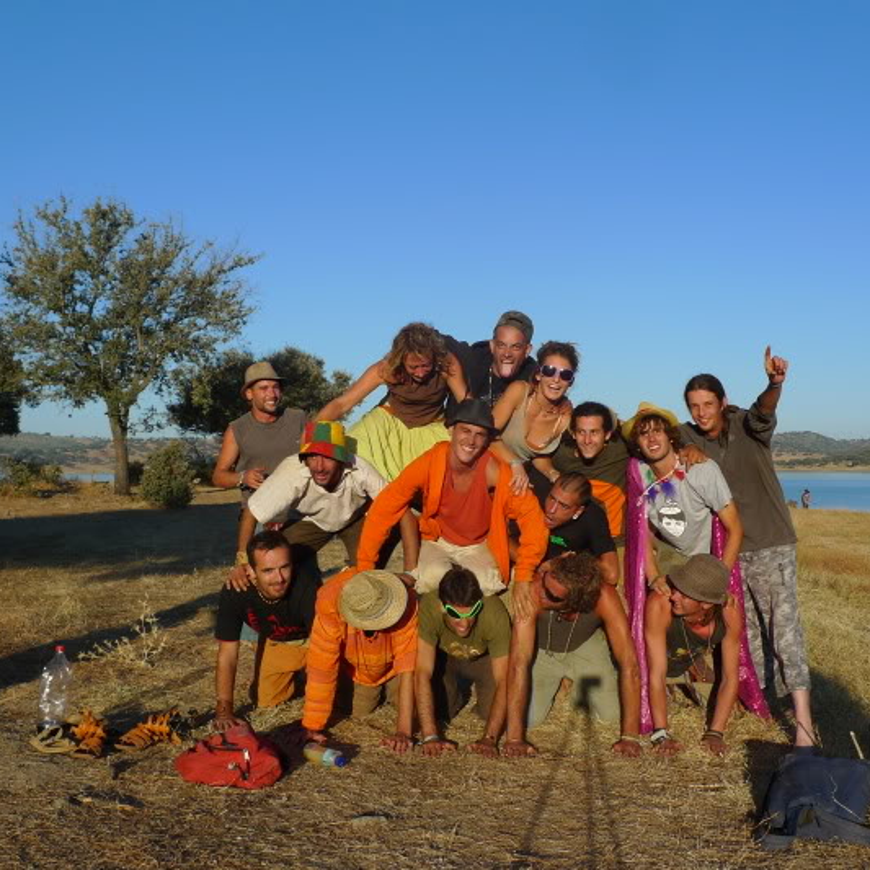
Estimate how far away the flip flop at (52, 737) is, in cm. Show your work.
Edges: (29, 744), (74, 741)
True size ≈ 25.5 cm
Size in the image = √((74 − 29)² + (744 − 741)²) = 45 px
Focal length ≈ 990 px
Distance from the camera = focal length × true size / size in the image = 990 × 25.5 / 45 = 561.0 cm
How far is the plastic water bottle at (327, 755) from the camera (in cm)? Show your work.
Edges: (302, 750), (347, 761)
True size ≈ 26.8 cm
Size in the image = √((347 − 302)² + (761 − 750)²) = 46 px
Distance from the camera = focal length × true size / size in the image = 990 × 26.8 / 46 = 576.8 cm
